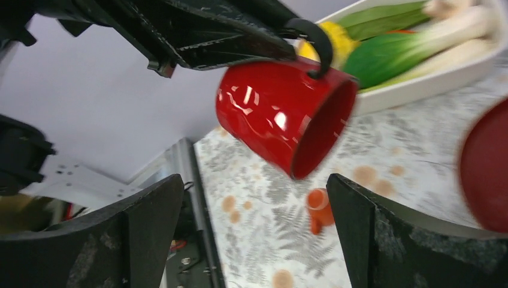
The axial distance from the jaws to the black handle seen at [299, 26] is 7.6 centimeters.
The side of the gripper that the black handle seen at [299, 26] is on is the right.
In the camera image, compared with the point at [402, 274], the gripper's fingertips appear higher.
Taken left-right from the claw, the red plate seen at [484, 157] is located 34.0 centimeters to the right.
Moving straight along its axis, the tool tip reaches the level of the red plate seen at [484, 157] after 15.1 centimeters.
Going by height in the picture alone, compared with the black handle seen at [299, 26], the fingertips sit lower.
